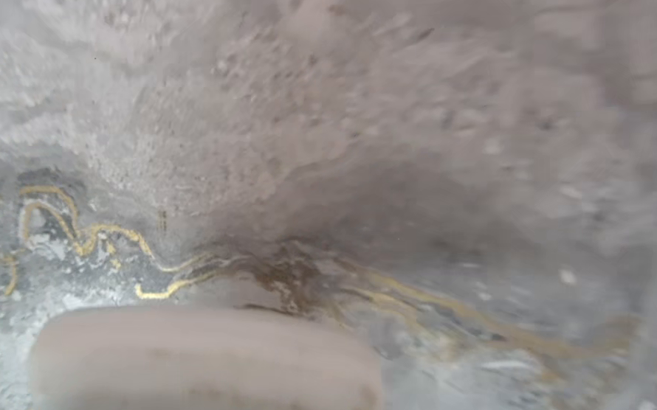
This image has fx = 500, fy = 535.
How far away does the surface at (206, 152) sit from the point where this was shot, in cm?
11.5 centimetres.
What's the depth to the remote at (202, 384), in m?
0.062 metres.
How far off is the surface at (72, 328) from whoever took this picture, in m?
0.060 metres.
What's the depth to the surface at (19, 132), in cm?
11.1 centimetres.
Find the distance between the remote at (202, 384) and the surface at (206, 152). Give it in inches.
2.5 inches.
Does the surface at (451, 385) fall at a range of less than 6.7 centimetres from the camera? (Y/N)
N.
